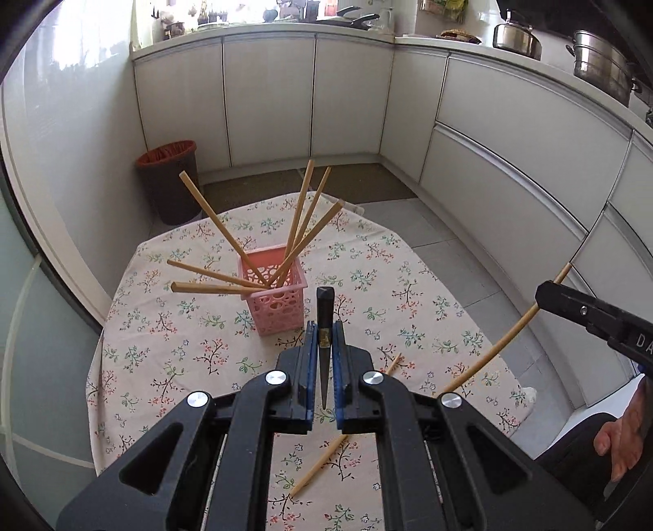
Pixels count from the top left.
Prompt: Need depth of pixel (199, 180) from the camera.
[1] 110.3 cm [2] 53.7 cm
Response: [1] 110.3 cm

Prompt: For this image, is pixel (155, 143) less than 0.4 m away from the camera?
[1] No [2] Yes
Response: [1] No

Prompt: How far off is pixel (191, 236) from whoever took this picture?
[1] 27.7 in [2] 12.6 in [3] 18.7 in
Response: [3] 18.7 in

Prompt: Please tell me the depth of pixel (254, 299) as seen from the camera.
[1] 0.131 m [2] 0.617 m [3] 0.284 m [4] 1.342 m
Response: [3] 0.284 m

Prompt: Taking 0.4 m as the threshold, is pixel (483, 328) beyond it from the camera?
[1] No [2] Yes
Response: [2] Yes

